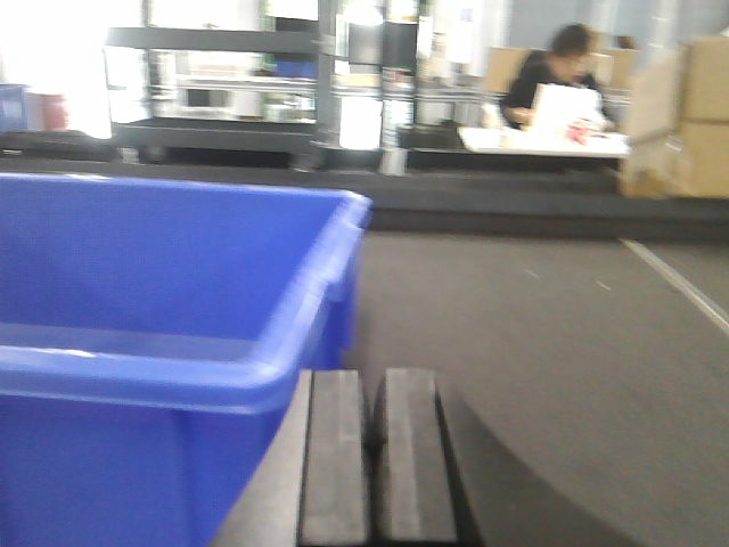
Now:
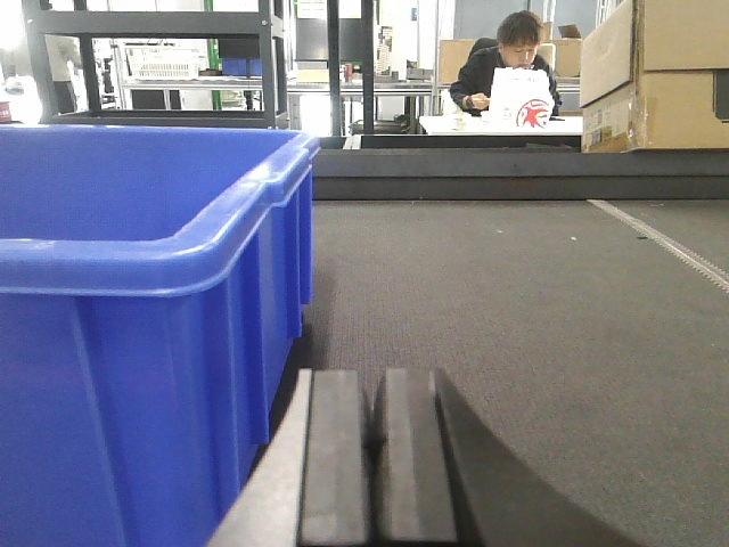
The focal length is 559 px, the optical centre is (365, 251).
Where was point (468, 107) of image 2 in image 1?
[513, 121]
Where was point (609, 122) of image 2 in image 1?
[654, 165]
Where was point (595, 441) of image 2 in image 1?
[599, 509]
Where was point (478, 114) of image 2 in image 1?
[523, 129]
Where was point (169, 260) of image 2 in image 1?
[249, 382]
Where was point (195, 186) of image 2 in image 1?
[253, 238]
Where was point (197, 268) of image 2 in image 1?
[269, 385]
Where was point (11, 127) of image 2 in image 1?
[93, 179]
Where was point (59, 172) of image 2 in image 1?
[136, 220]
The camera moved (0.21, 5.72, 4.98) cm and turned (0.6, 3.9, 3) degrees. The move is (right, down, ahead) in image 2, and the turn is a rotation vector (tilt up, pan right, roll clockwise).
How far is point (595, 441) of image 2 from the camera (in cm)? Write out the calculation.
In image 1: (599, 509)
Lens distortion: small
With the camera's turn undone = (599, 509) rotated by (-0.6, -3.9, -3) degrees = (569, 498)
Shift in y = 498 − 441 = 57 px
Pixels from centre = 498 − 251 = 247 px
Depth = (focal length × move down − pixels from centre × move ahead) / shift = (559 × 5.72 − 247 × 4.98) / 57 = (3197.48 − 1230.06) / 57 = 1967.42 / 57 = 34.5 cm
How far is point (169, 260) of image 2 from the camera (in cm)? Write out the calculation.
In image 1: (249, 382)
Lens distortion: small
With the camera's turn undone = (249, 382) rotated by (-0.6, -3.9, -3) degrees = (216, 397)
Shift in y = 397 − 260 = 137 px
Pixels from centre = 397 − 251 = 146 px
Depth = (focal length × move down − pixels from centre × move ahead) / shift = (559 × 5.72 − 146 × 4.98) / 137 = (3197.48 − 727.08) / 137 = 2470.4 / 137 = 18.0 cm
